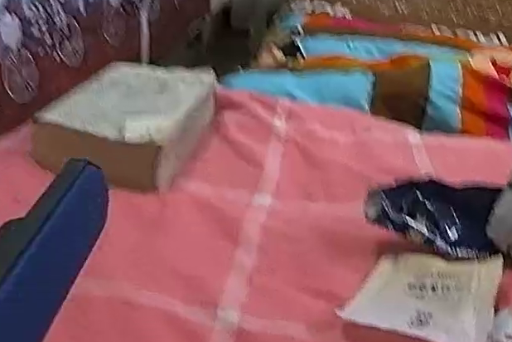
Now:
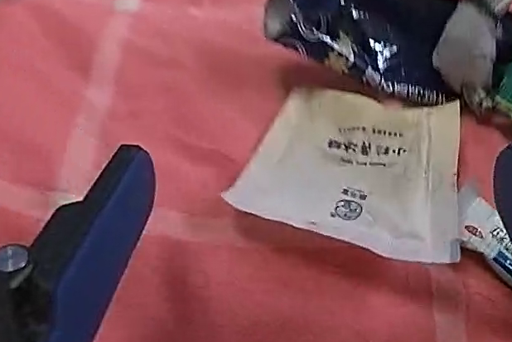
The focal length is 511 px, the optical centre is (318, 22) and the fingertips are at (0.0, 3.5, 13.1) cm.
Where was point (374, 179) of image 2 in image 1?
[438, 305]
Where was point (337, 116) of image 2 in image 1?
[414, 269]
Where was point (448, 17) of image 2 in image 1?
[495, 200]
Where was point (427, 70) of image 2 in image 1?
[482, 238]
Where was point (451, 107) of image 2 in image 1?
[496, 259]
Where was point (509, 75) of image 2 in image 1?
out of view
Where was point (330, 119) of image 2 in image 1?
[410, 270]
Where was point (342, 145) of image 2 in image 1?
[417, 286]
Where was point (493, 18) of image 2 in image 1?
out of view
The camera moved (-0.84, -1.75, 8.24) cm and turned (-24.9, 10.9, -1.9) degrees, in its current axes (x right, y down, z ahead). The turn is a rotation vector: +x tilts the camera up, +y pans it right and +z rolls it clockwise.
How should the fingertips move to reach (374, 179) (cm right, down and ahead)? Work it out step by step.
Match in image 1: (438, 305)
Lens distortion: too large to triangulate
Depth by eye ~ 14.6 cm
Right of the camera ~ 1.7 cm
Down from the camera ~ 4.6 cm
From the fingertips = (right, down, depth) - fingertips = (1.7, 4.6, 14.6) - (0.0, 3.5, 13.1) = (1.7, 1.1, 1.5) cm
Between the fingers? maybe
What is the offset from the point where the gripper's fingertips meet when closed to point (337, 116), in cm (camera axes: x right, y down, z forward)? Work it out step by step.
Match in image 1: (414, 269)
Lens distortion: too large to triangulate
Depth by eye ~ 16.7 cm
Right of the camera = (x - centre x) * depth / focal length = (337 - 318) * 16.7 / 511 = 0.6 cm
Down from the camera = (y - centre y) * depth / focal length = (116 - 22) * 16.7 / 511 = 3.1 cm
From the fingertips = (right, down, depth) - fingertips = (0.6, 3.1, 16.7) - (0.0, 3.5, 13.1) = (0.6, -0.4, 3.6) cm
Between the fingers? no
